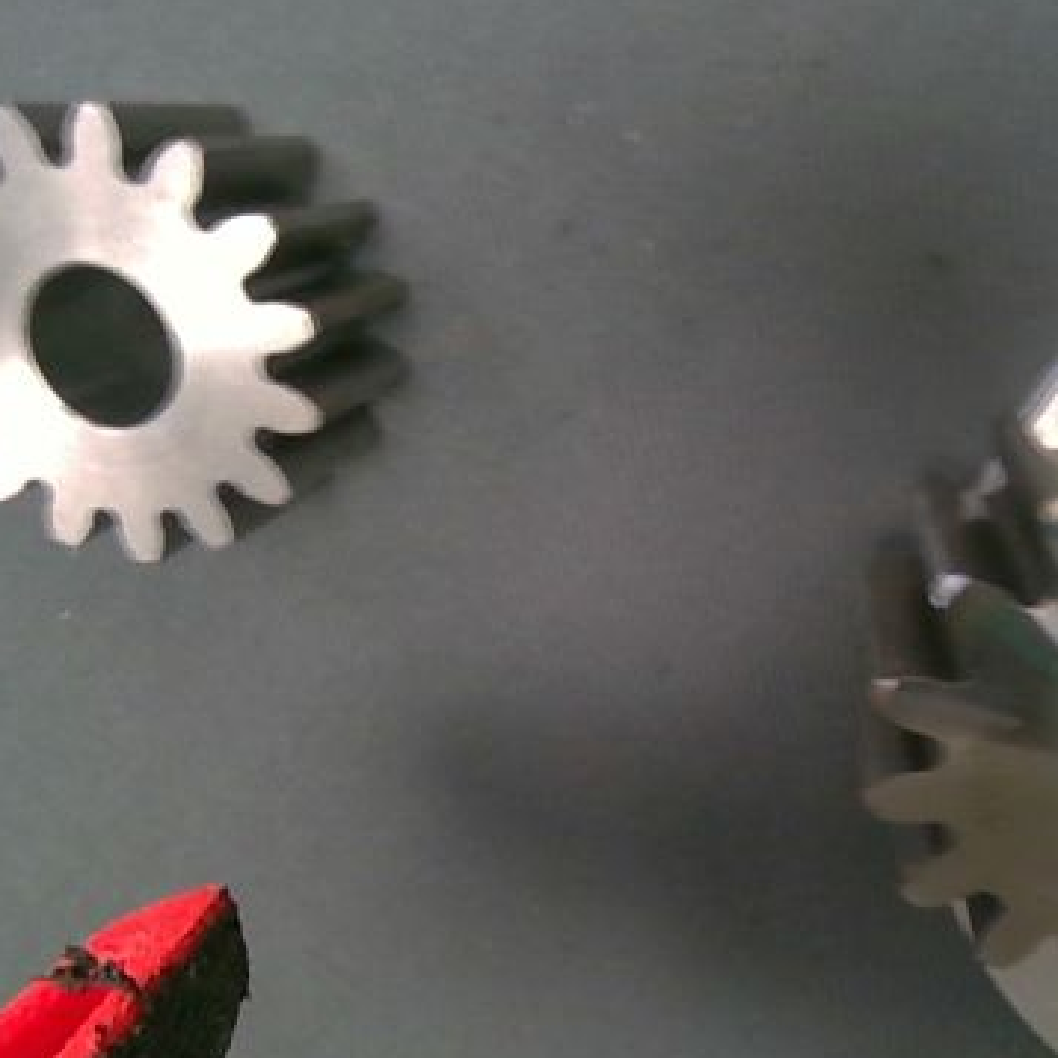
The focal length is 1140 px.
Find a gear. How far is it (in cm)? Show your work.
Pixel: (152, 306)
Edge pixels: (145, 105), (145, 558)
Apparent size = 558 - 105 = 453 px
Physical size ≈ 4.1 cm
Distance = focal length * physical size / apparent size = 1140 * 4.1 / 453 = 10.3 cm
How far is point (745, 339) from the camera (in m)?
0.118
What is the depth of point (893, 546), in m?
0.125
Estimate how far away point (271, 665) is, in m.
0.140
